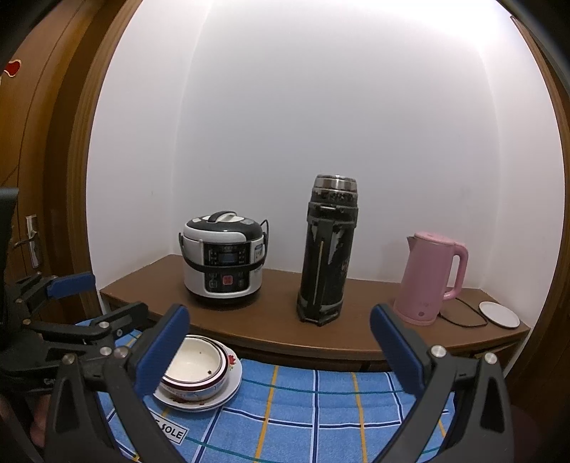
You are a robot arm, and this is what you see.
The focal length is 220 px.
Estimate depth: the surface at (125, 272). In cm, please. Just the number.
59.7
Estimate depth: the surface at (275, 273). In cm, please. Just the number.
79.6
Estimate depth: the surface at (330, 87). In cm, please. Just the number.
60.3
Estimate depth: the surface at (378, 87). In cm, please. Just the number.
56.8
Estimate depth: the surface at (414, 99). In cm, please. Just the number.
54.9
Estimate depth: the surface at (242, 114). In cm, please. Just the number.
68.0
